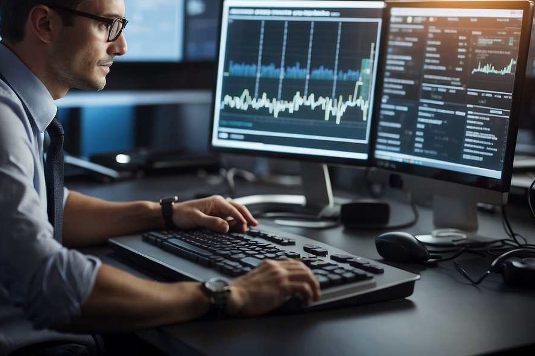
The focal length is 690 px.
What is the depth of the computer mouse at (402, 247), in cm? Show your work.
Edge pixels: (376, 248), (427, 248)
Actual size ≈ 8.7 cm
Size in pixels = 427 - 376 = 51 px
Distance = focal length * actual size / size in pixels = 690 * 8.7 / 51 = 117.7 cm
